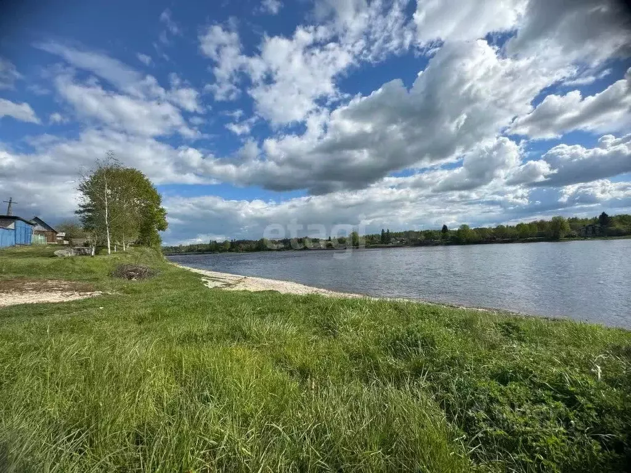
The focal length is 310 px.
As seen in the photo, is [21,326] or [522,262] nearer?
[21,326]

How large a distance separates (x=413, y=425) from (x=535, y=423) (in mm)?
1248

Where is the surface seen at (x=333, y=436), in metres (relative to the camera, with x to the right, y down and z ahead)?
(0.17, 1.90, 2.90)

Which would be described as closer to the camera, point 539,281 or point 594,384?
point 594,384

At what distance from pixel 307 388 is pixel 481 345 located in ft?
13.3

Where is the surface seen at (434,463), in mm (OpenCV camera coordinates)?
(1009, 1922, 2582)

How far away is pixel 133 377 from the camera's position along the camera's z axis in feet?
12.4

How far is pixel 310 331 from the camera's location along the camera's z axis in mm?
7762

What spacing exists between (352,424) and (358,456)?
0.46 m

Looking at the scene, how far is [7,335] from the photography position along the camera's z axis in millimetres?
6047

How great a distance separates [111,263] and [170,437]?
2968 cm

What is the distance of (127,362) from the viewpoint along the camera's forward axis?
4184 millimetres

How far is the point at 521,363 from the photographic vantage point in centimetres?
446

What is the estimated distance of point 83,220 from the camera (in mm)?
37406

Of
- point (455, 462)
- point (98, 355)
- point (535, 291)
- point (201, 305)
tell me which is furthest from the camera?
point (535, 291)

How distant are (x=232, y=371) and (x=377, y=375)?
2315 mm

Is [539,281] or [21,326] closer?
[21,326]

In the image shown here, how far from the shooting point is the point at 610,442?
9.52ft

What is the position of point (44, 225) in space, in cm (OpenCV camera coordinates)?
(-6480, -257, 7281)

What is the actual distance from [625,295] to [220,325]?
25.6 meters

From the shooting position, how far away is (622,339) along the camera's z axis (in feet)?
23.7

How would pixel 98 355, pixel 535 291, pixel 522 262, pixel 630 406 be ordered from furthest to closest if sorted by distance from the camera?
pixel 522 262 > pixel 535 291 > pixel 98 355 > pixel 630 406

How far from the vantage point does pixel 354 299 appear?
11.7 m
